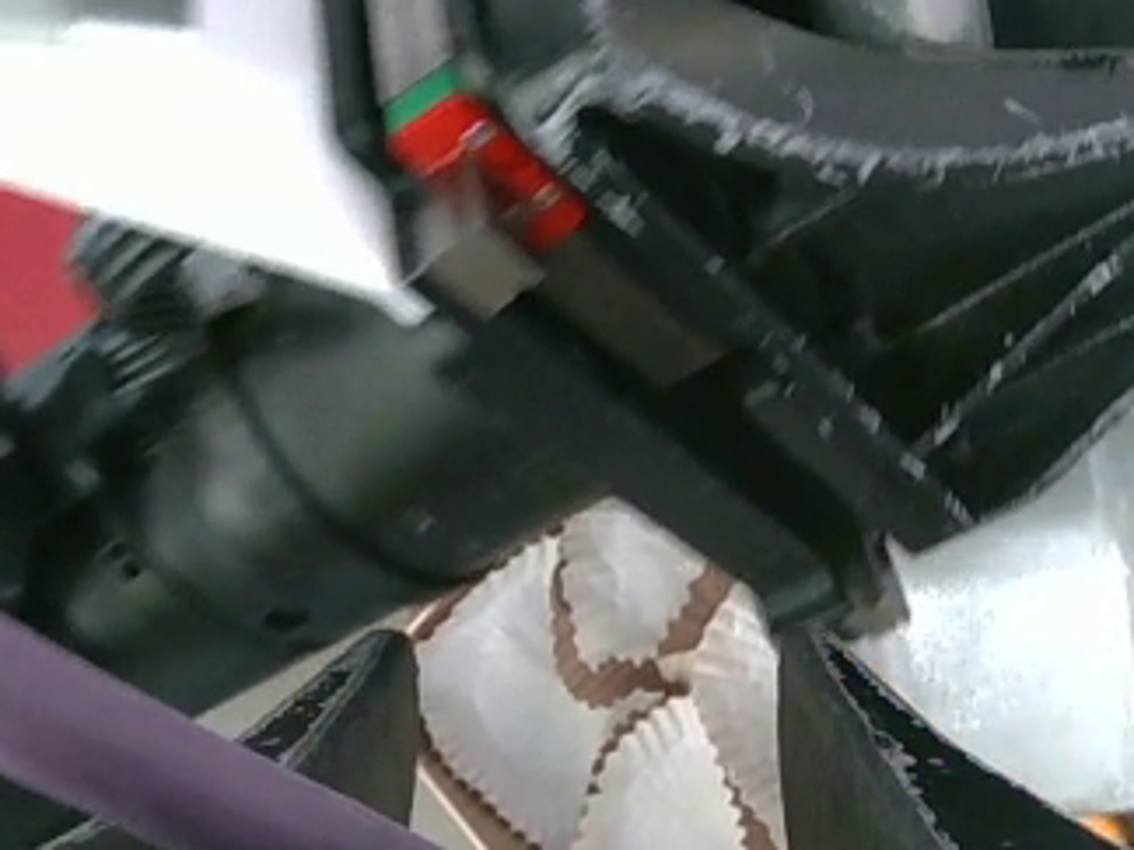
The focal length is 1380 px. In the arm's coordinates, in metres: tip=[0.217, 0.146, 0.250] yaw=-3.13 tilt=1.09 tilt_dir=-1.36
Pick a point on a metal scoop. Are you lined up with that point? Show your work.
Metal scoop: pixel (1069, 624)
Spot straight below the gripper: (595, 655)
Offset right in the picture ~ 0.044 m
Offset up in the picture ~ 0.010 m
Picture right, in the arm's axes = (cos(yaw), sin(yaw)) = (cos(-3.13), sin(-3.13)) = (-1.000, -0.012)
Picture up, in the arm's axes = (-sin(yaw), cos(yaw)) = (0.012, -1.000)
Move = offset right * picture right + offset up * picture up = 0.044 * (-1.000, -0.012) + 0.010 * (0.012, -1.000) = (-0.044, -0.011) m
New position = tip + move = (0.217, 0.146) + (-0.044, -0.011) = (0.173, 0.135) m
Length of the move = sqrt((-0.044)**2 + (-0.011)**2) = 0.045 m
Lined up (within 0.02 m)? 0.045 >= 0.02, so no
